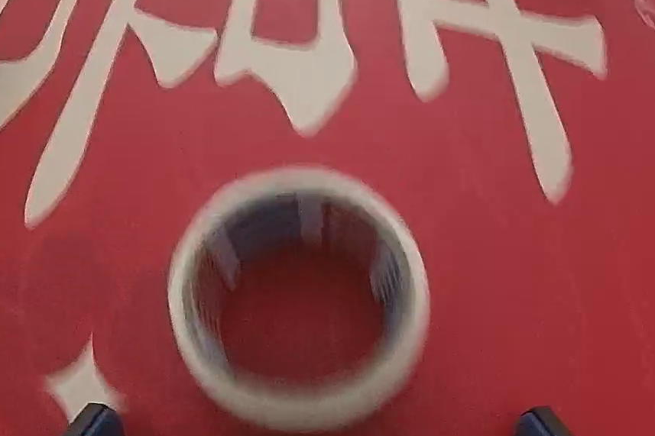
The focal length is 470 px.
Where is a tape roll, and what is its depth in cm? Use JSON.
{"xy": [267, 211], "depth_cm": 10.4}
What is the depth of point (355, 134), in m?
0.139
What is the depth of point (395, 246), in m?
0.097
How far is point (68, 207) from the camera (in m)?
0.132
